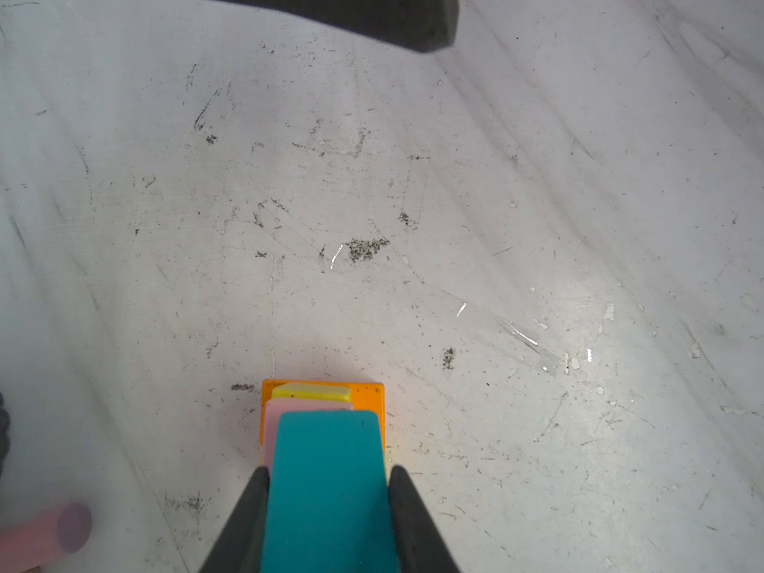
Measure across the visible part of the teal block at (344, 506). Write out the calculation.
Real size ≈ 2.8 cm
Opposite edges: (268, 506), (389, 506)
Size in the image = 389 - 268 = 121 px
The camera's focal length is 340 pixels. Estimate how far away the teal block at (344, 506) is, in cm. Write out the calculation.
Distance = focal length * real size / size in the image = 340 * 2.8 / 121 = 7.9 cm
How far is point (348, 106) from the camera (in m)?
0.251
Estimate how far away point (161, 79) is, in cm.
27.6
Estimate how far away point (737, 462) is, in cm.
18.4
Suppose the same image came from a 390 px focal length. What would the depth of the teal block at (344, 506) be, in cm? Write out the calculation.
Distance = focal length * real size / size in the image = 390 * 2.8 / 121 = 9.0 cm
